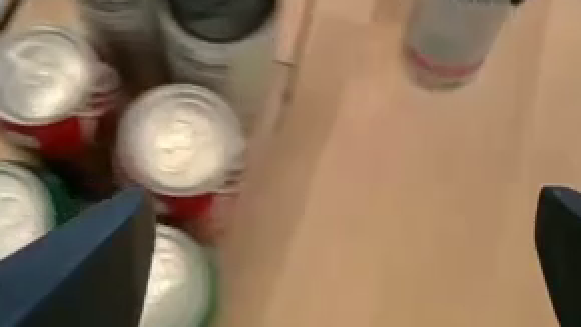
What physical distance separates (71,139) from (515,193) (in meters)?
0.326

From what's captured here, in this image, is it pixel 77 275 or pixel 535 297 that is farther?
pixel 535 297

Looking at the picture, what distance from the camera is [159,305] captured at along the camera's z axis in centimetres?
27.7

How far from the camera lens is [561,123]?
0.507m

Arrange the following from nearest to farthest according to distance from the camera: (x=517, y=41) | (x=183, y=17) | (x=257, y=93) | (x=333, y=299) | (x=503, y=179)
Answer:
1. (x=183, y=17)
2. (x=257, y=93)
3. (x=333, y=299)
4. (x=503, y=179)
5. (x=517, y=41)

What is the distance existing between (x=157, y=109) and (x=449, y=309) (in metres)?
0.263

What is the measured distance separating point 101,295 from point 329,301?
37.8 centimetres

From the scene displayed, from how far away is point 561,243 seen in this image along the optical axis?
9.9cm

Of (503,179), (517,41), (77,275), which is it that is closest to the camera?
(77,275)

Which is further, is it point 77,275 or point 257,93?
point 257,93

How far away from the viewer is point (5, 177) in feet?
0.940

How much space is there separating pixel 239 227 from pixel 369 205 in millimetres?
95

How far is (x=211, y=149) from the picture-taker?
11.79 inches

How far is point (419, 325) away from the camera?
45.2 centimetres

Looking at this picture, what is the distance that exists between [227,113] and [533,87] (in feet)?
1.010

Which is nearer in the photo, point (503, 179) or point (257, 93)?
point (257, 93)

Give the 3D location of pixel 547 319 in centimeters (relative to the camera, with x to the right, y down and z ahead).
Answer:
(17.7, 10.7, 46.1)

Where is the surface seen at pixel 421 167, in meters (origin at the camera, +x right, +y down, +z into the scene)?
(0.097, 0.002, 0.486)

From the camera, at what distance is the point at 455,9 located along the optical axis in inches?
12.90

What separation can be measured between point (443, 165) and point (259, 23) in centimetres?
24.7

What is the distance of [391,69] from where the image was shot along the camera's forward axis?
0.507 meters

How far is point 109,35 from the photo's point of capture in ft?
1.098

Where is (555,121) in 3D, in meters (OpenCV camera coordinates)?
(0.206, -0.033, 0.507)
